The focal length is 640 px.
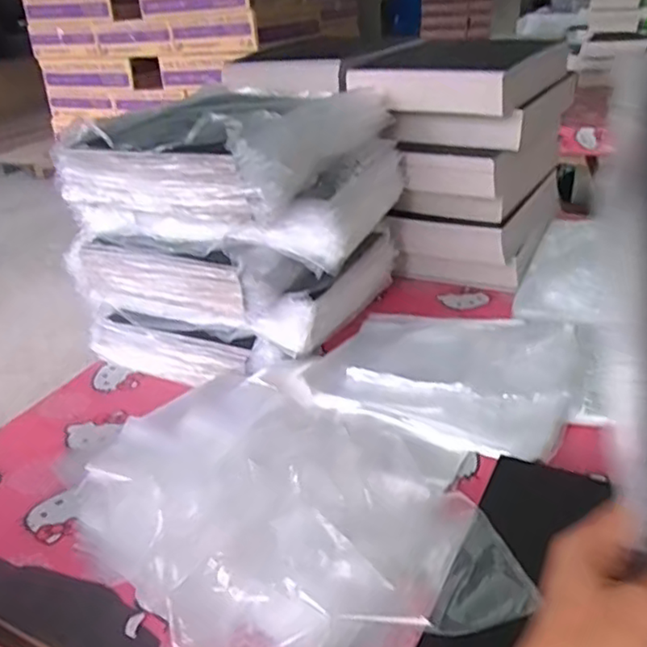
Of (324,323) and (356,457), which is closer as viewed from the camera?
(356,457)

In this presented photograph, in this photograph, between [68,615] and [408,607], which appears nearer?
[408,607]

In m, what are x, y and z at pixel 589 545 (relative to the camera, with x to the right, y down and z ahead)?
(0.135, 0.113, 0.328)

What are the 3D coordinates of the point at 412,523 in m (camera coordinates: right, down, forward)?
(0.085, 0.191, 0.615)

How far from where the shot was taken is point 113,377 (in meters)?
0.94

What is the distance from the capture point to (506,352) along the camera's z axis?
0.87 meters

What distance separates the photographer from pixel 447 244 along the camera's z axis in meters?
1.08

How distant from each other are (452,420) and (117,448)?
0.41 meters

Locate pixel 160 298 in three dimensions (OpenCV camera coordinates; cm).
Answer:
(-22.4, -3.4, 89.0)

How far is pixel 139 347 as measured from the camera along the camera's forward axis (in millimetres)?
943

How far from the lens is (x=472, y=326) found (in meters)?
0.96

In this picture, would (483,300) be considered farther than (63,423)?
Yes

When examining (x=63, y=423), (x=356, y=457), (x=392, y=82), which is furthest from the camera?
(x=392, y=82)

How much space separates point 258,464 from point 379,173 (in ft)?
1.64

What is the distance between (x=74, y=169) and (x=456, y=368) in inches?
22.22

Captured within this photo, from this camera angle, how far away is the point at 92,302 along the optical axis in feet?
3.11

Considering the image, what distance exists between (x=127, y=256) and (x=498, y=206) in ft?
1.96

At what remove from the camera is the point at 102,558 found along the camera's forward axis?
61.8 cm

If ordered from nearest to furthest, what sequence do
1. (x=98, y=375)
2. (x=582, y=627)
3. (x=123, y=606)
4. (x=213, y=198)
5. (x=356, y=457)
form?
(x=582, y=627) < (x=123, y=606) < (x=356, y=457) < (x=213, y=198) < (x=98, y=375)

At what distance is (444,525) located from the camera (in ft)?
1.98

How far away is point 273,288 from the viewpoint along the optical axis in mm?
812

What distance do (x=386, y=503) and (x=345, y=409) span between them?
0.690ft

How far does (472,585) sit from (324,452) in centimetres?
19.6
